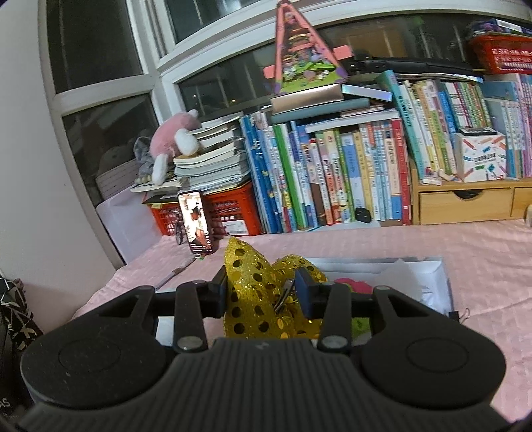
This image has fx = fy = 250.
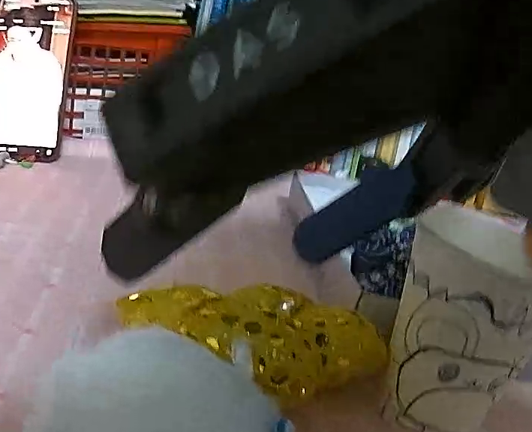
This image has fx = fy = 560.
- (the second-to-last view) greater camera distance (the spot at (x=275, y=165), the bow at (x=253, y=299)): the spot at (x=275, y=165)
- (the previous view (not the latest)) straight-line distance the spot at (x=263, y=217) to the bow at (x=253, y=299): 19.4 inches
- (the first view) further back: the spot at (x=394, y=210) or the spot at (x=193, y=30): the spot at (x=193, y=30)
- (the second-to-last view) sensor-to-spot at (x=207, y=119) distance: 34.7 inches
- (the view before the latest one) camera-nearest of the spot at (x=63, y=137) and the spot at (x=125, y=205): the spot at (x=63, y=137)
